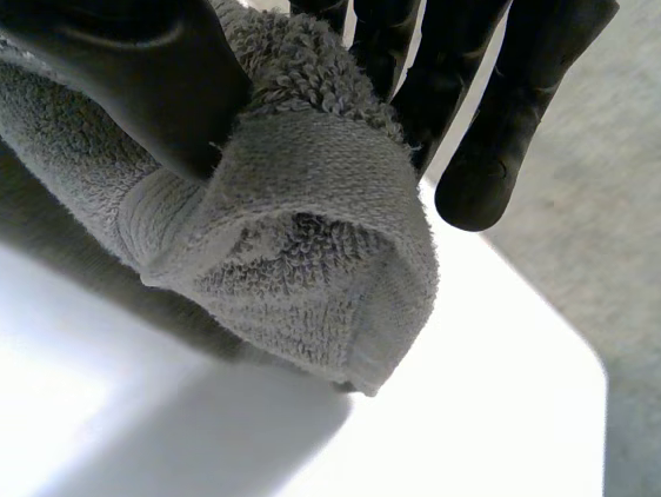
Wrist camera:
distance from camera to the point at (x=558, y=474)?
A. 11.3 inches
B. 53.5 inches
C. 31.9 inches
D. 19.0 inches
D.

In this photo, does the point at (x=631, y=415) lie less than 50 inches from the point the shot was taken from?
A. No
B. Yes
B.

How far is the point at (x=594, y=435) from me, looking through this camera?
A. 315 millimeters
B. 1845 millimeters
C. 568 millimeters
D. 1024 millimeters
C.

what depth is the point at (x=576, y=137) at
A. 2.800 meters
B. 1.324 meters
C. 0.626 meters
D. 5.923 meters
C.

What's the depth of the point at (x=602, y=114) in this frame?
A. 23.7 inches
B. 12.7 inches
A.

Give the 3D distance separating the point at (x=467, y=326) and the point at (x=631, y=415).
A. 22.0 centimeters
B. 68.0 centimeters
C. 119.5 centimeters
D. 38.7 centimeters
D.

